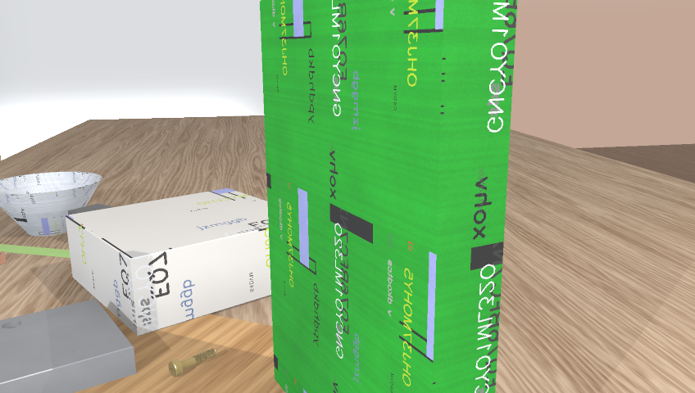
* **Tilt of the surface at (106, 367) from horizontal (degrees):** 90°
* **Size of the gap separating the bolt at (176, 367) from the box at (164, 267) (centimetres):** 6 cm
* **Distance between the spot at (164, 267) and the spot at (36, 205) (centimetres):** 26 cm
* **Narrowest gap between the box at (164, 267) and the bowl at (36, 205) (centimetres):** 11 cm
